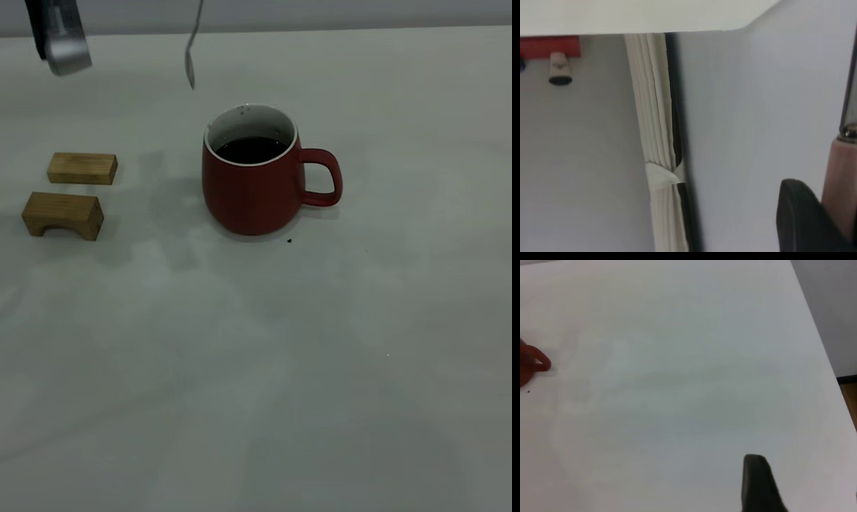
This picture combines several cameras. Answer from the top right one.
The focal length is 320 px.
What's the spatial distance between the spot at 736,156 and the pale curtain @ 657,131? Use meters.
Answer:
0.456 m.
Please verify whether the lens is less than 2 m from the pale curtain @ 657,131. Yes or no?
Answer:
Yes.
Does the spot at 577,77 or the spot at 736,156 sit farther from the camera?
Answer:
The spot at 577,77.
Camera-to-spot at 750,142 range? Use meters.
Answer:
0.670 m.
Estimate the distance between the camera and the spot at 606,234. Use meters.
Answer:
1.268 m.
